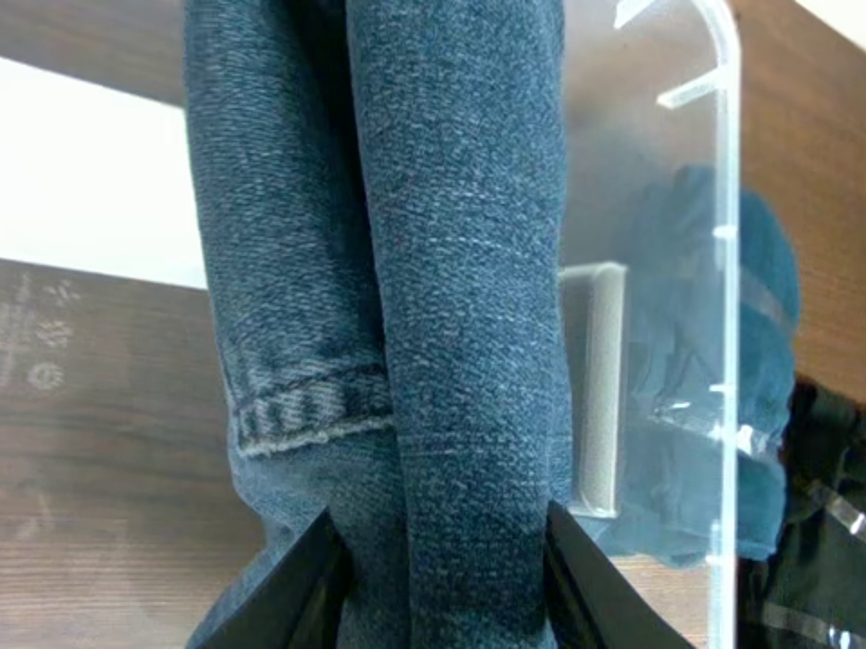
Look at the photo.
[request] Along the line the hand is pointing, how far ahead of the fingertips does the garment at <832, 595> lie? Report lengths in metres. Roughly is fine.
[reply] 0.18
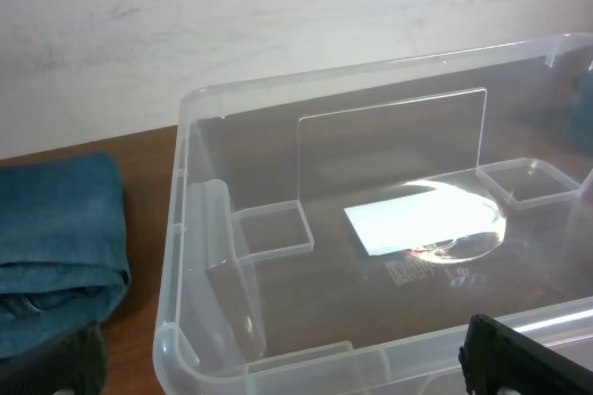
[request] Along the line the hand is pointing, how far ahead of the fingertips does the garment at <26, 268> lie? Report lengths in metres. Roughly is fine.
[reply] 0.15
